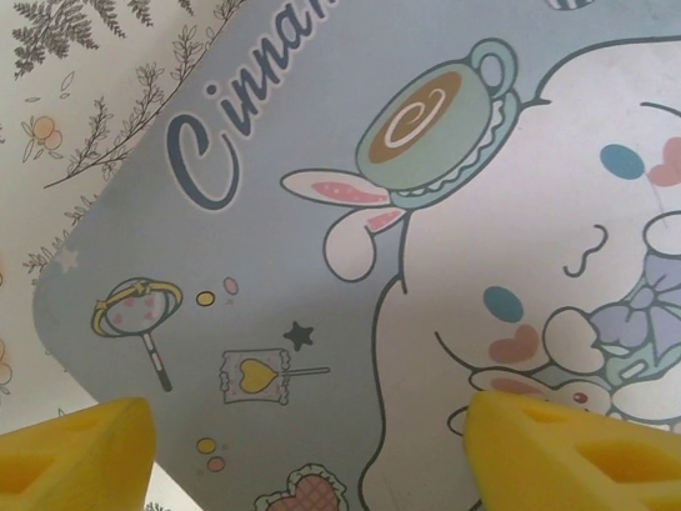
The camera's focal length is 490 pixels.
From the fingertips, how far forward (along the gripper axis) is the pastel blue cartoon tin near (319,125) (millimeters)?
30 millimeters forward.
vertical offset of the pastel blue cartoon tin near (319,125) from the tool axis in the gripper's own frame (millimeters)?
49 millimeters up.
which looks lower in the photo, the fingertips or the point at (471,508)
The point at (471,508).
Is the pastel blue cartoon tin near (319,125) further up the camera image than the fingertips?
Yes.
